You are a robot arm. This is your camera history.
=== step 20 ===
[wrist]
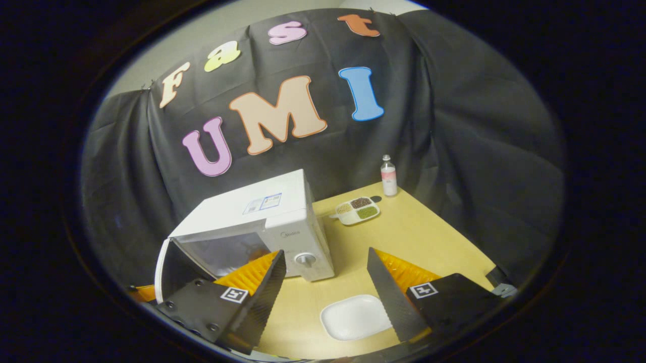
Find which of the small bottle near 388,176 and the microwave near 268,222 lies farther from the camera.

small bottle

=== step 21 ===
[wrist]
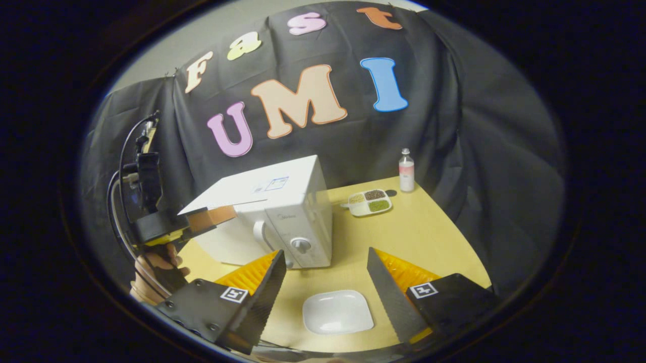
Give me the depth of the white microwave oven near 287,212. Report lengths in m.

0.279

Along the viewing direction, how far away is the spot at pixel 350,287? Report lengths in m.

0.296

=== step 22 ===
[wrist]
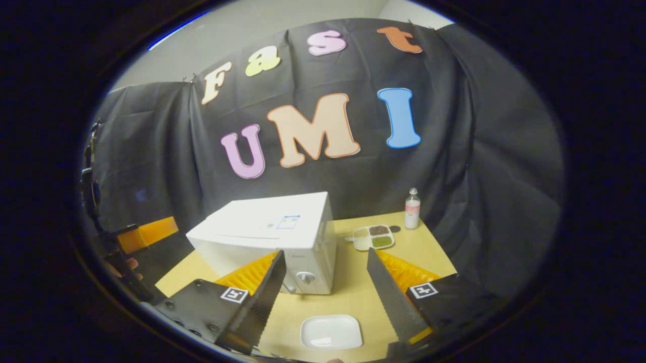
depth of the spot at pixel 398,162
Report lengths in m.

0.632

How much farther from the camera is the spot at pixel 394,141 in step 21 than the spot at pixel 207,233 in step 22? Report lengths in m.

0.273

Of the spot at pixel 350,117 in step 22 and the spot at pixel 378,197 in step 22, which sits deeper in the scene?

spot at pixel 378,197 in step 22

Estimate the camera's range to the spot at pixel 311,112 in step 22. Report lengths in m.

0.605

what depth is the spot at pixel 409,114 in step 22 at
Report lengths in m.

0.542

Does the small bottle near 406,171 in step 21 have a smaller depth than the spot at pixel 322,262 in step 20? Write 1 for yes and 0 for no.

0

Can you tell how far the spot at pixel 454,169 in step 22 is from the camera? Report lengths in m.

0.588

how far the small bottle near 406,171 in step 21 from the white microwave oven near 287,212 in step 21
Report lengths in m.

0.462

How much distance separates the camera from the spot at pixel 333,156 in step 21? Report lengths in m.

0.694

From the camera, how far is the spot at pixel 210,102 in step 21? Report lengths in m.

0.587

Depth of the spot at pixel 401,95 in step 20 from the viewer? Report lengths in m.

0.583

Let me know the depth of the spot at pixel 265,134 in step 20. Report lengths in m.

0.614

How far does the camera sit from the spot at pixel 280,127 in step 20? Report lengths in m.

0.605

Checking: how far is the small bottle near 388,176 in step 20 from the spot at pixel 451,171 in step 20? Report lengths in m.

0.440

